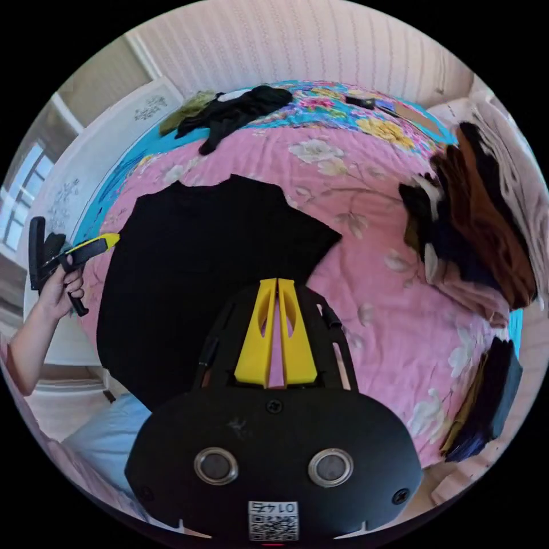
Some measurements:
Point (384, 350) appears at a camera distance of 17.8 centimetres.
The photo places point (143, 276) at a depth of 27.5 centimetres.
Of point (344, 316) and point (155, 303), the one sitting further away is point (155, 303).
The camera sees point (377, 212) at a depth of 23.4 centimetres.
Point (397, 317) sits 18.8 centimetres from the camera.
